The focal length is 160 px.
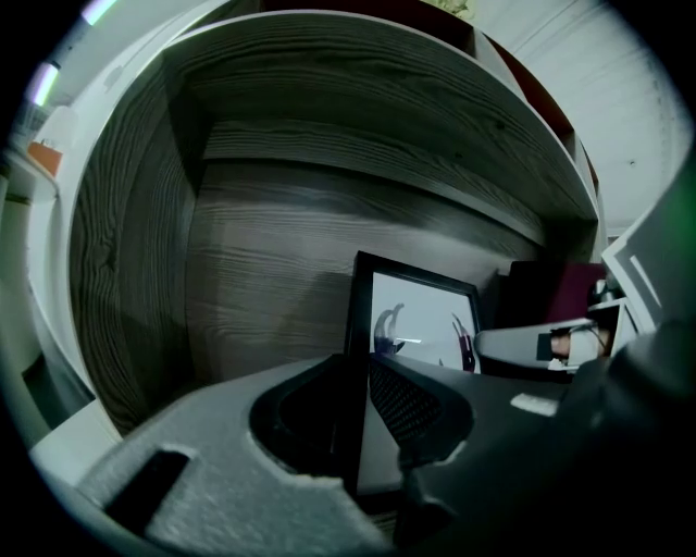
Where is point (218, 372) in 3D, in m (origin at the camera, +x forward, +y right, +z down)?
(0.155, -0.171, 0.121)

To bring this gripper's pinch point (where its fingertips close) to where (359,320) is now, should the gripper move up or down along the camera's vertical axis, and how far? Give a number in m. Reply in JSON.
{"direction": "up", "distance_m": 0.022}

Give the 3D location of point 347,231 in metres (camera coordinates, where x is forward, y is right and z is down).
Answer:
(0.172, -0.006, -0.049)

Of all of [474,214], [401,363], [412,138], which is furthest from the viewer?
[474,214]

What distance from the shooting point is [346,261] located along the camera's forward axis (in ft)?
0.572

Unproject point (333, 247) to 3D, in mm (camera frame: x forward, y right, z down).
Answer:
(171, -21, -31)

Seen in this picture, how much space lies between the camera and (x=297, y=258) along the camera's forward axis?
0.166 m

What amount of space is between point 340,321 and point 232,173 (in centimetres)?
21.4

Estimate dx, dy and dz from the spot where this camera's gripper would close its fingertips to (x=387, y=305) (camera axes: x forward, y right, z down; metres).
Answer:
(0.016, 0.019, -0.031)

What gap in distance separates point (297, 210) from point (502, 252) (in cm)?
30.7

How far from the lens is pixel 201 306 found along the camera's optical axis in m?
0.150

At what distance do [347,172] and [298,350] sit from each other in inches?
8.16

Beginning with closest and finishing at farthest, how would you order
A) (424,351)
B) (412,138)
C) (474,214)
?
(424,351) → (412,138) → (474,214)

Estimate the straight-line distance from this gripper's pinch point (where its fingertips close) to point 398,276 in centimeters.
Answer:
6.7

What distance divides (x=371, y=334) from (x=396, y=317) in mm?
25

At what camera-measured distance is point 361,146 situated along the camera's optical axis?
15.1cm

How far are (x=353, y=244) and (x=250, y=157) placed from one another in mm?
153

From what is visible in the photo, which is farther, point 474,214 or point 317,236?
point 474,214

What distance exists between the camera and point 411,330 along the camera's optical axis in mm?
125

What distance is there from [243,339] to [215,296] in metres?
0.058

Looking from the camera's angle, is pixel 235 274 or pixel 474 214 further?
pixel 474 214

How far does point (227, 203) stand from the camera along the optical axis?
0.149 metres

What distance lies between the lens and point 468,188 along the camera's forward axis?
175mm

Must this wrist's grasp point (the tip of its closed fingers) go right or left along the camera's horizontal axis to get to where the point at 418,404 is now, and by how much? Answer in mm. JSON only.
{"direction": "right", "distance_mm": 20}

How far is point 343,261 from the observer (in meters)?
0.174

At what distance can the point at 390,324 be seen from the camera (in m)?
0.122

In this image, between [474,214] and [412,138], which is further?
[474,214]
